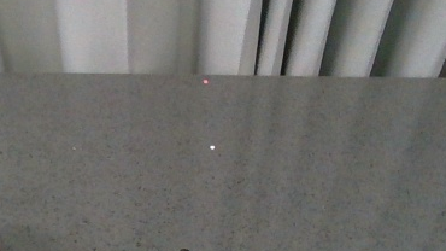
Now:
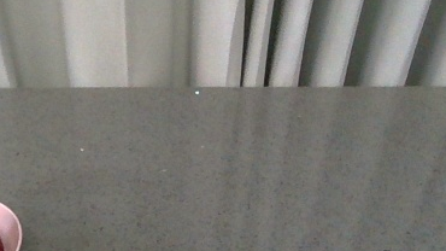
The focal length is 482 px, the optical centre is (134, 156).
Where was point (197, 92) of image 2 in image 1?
[205, 81]
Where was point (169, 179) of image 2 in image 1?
[174, 187]
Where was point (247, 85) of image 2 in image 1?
[262, 72]
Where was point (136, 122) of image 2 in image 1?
[137, 116]
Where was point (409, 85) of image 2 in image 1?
[443, 76]
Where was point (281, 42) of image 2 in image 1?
[302, 27]
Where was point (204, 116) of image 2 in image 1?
[213, 110]
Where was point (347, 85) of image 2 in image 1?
[374, 75]
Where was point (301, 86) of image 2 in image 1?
[323, 75]
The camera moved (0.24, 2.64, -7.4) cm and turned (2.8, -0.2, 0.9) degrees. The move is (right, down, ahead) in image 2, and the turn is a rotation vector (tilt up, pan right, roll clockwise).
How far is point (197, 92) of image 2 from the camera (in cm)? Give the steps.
Match in image 1: (205, 81)
Lens distortion: small
With the camera's turn undone = (205, 81) rotated by (-2.8, 0.2, -0.9) degrees = (205, 104)
Shift in y = 104 - 92 = 12 px
Pixels from centre = 104 - 156 = -52 px
Depth = (focal length * move down - pixels from centre * move ahead) / shift = (482 * 2.64 - (-52) * (-7.4)) / 12 = (1272.48 - 384.8) / 12 = 887.68 / 12 = 74.0 cm
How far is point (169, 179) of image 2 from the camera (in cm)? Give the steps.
Match in image 1: (174, 187)
Lens distortion: small
With the camera's turn undone = (174, 187) rotated by (-2.8, 0.2, -0.9) degrees = (177, 210)
Shift in y = 210 - 179 = 31 px
Pixels from centre = 210 - 156 = 54 px
Depth = (focal length * move down - pixels from centre * move ahead) / shift = (482 * 2.64 - 54 * (-7.4)) / 31 = (1272.48 - (-399.6)) / 31 = 1672.08 / 31 = 53.9 cm
